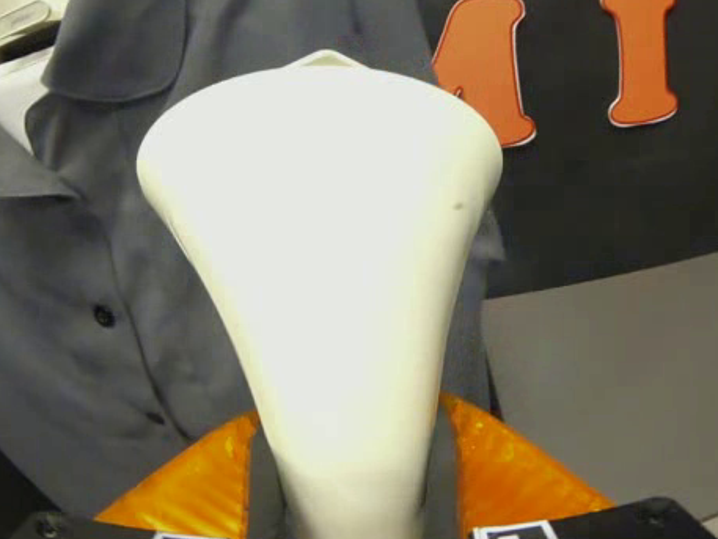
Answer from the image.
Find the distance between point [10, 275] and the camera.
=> Close to 30.2 cm.
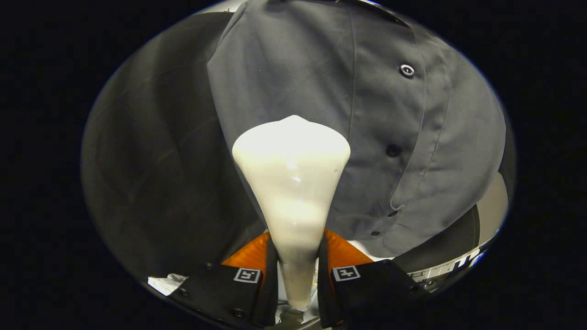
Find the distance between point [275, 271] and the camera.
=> Close to 7.3 cm.
